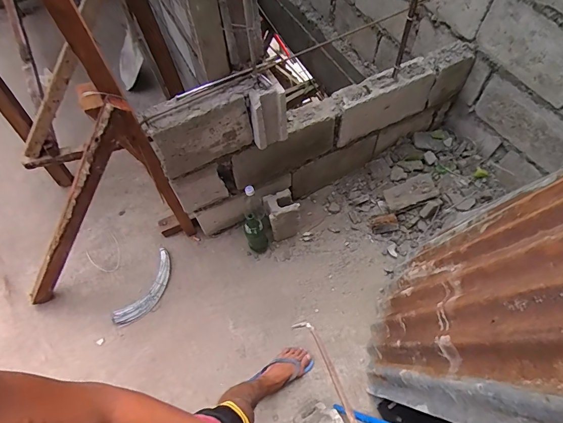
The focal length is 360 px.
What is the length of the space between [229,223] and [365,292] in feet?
2.02

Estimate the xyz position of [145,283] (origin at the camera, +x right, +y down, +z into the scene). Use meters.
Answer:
(-0.566, 0.298, 1.481)

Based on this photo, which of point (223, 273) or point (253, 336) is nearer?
point (253, 336)

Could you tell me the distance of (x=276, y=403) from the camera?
1205 mm

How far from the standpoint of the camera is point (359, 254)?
1.45 m

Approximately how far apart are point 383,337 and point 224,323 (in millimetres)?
587

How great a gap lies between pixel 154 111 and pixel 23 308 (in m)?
1.08

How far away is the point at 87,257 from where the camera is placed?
5.158ft

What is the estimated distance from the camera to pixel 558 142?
1221 mm

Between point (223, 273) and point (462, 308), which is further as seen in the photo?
point (223, 273)

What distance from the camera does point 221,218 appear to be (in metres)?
1.46

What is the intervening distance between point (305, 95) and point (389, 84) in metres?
1.45

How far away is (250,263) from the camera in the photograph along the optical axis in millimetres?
1477

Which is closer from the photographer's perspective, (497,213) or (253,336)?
(497,213)

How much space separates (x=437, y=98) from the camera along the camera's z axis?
147.9 centimetres

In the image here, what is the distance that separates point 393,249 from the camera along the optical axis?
1.44 metres

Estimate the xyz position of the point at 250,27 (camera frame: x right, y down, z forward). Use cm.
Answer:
(-7.8, -46.7, 90.1)

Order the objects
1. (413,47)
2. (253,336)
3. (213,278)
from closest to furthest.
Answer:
(253,336) < (213,278) < (413,47)

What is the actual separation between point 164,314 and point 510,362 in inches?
46.96

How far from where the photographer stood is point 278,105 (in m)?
1.03

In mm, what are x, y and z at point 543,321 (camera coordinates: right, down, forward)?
(378, 158, 512)

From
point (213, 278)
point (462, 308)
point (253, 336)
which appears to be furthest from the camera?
point (213, 278)

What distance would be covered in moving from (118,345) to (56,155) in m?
0.93
